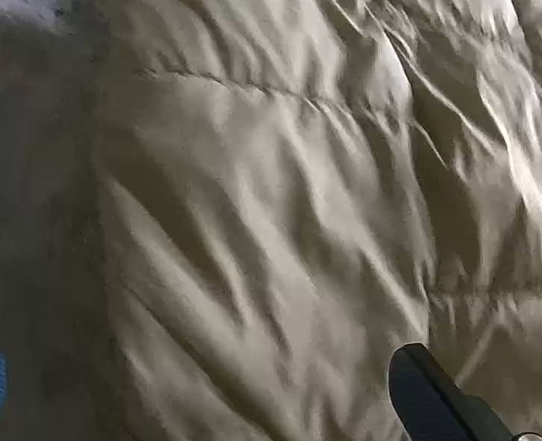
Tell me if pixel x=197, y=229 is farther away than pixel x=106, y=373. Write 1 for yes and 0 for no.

0

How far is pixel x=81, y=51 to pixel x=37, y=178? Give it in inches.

approximately 2.4 inches

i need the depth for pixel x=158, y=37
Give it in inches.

approximately 5.1 inches

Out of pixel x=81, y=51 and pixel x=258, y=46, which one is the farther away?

pixel x=81, y=51

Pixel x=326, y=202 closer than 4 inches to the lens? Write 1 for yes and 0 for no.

0

